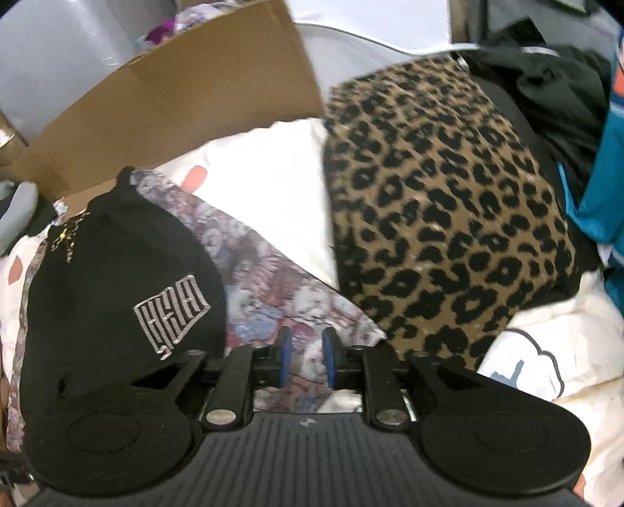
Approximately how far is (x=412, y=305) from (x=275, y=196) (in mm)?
201

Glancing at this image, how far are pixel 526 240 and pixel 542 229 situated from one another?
0.021 metres

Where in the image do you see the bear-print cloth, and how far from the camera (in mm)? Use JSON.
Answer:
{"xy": [269, 281], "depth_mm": 262}

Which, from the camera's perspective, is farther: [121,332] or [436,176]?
[121,332]

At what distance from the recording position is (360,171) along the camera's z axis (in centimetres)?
22.8

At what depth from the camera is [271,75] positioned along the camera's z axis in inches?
12.79

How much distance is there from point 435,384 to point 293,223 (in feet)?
0.842

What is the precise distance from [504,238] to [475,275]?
0.040 meters

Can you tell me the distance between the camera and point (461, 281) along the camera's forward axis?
0.190 metres

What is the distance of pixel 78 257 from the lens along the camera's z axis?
15.30 inches

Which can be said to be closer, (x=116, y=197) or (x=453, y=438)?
(x=453, y=438)

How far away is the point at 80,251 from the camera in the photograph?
1.291 feet

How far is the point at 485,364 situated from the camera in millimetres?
184

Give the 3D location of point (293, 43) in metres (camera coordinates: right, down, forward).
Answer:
(-0.018, -0.272, 0.282)

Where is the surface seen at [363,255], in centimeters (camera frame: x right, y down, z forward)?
(4.0, -0.6, 21.0)

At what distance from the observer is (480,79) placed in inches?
10.96

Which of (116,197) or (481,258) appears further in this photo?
(116,197)

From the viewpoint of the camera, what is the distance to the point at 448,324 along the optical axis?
7.50 inches
